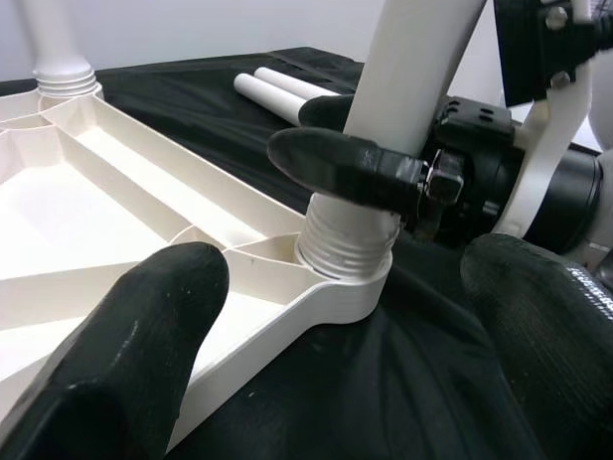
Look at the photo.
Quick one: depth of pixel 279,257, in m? 0.233
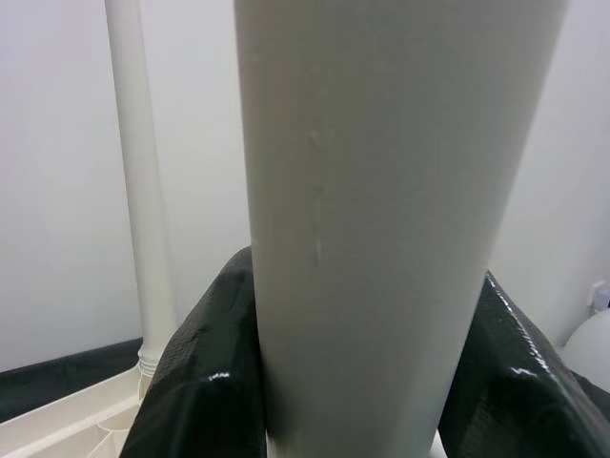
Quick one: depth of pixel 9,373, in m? 0.389
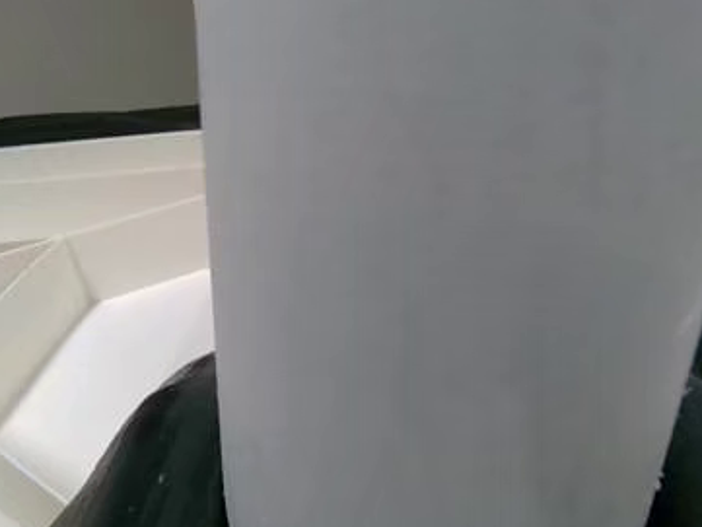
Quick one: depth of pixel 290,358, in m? 0.055
